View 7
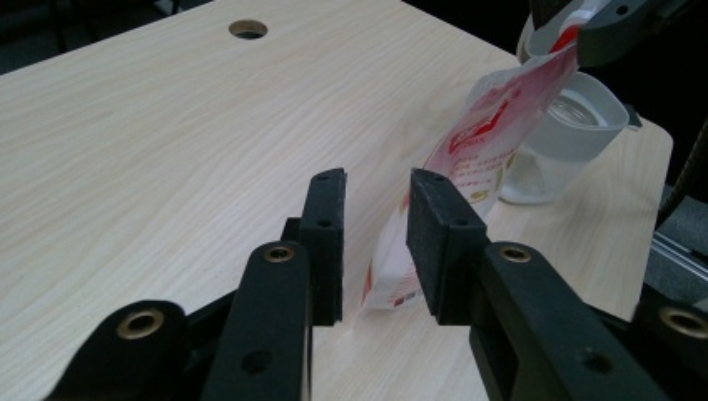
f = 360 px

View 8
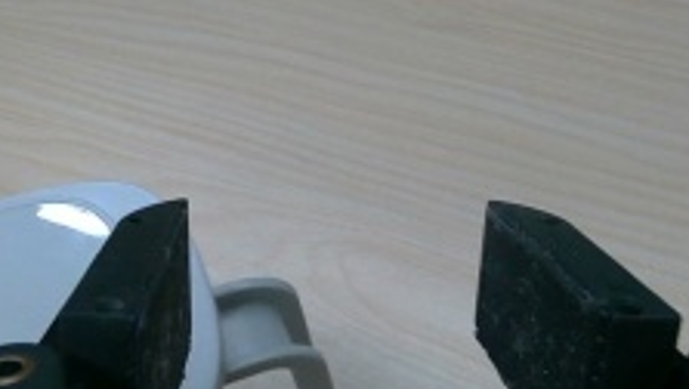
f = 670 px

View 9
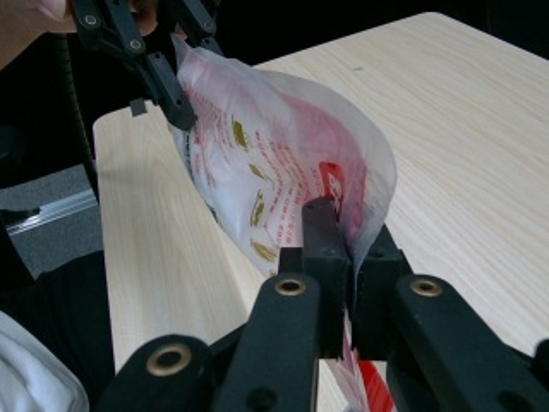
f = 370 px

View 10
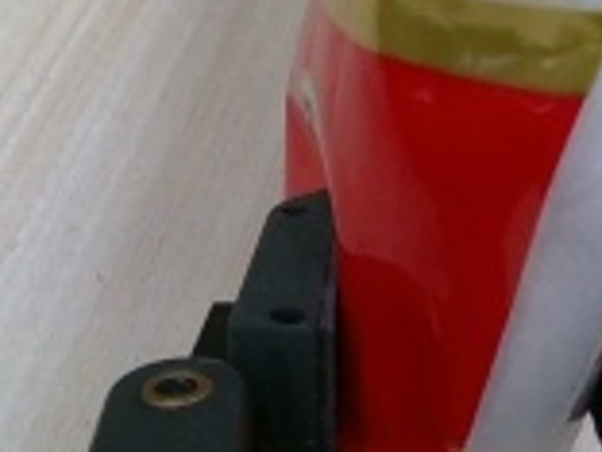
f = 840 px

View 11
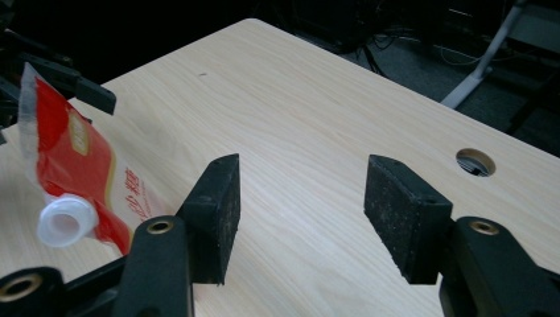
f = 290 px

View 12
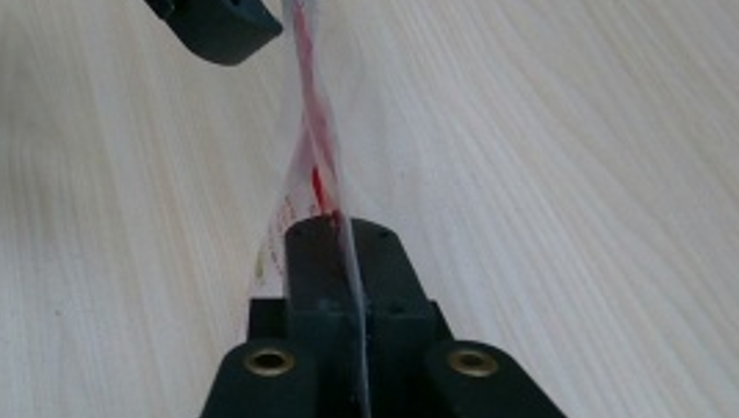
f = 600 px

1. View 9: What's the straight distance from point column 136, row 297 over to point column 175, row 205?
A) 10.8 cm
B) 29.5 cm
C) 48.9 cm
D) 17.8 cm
A
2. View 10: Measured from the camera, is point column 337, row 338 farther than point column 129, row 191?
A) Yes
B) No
B
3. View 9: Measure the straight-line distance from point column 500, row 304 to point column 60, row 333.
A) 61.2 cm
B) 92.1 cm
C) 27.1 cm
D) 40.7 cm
D
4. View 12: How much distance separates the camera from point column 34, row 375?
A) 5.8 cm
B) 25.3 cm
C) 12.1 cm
B
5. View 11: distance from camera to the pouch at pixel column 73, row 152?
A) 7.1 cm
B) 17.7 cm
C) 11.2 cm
B
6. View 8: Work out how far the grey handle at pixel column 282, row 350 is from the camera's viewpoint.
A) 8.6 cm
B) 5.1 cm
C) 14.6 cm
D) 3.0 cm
C
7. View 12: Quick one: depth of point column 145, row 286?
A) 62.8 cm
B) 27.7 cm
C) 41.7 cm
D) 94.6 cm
B
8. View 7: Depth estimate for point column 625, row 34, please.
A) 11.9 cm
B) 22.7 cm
A
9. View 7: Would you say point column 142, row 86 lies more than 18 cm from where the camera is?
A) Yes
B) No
A
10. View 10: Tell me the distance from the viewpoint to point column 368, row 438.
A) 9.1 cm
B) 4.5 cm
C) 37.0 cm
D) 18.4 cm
A
